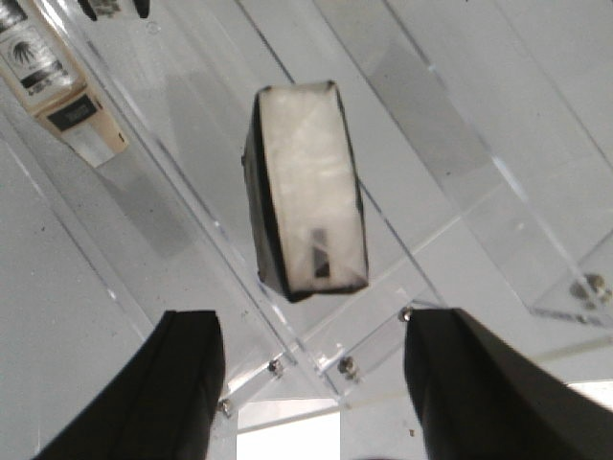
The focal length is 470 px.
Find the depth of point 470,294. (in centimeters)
About 28.8 centimeters from the camera.
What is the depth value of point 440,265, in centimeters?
It's roughly 28.6 centimeters from the lens.
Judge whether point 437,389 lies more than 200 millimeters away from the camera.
no
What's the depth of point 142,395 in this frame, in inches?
I'd estimate 3.0 inches.
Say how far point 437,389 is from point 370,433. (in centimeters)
~18.2 centimeters
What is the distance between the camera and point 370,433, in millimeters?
That's 267 millimeters.
